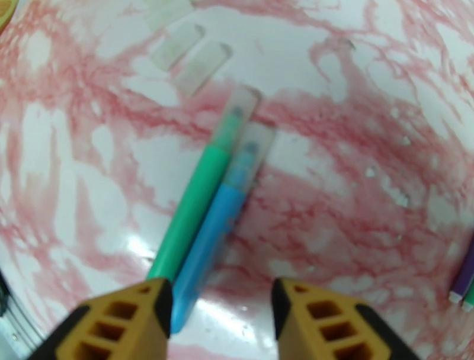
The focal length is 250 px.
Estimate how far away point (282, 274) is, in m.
0.12
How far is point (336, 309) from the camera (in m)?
0.06
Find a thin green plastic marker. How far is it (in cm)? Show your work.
Location: (214, 160)
Opposite edges: (189, 180), (215, 192)
Apparent size = sqrt((215 - 189)^2 + (192 - 180)^2) = 29 px
True size ≈ 1.4 cm
Distance from the camera = focal length * true size / apparent size = 250 * 1.4 / 29 = 12.1 cm
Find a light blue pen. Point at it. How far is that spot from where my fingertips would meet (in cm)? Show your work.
Where the fingertips would meet: at (229, 293), depth ≈ 9.0 cm
Light blue pen: at (257, 137), depth ≈ 13.6 cm
Ahead = object depth - fingertip depth = 13.6 - 9.0 = 4.6 cm
Right of the fingertips ≈ 1.6 cm
Down from the fingertips ≈ -6.8 cm
Distance = sqrt(ahead^2 + right^2 + down^2) = sqrt(4.6^2 + 1.6^2 + (-6.8)^2) = 8.4 cm
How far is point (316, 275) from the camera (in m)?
0.12
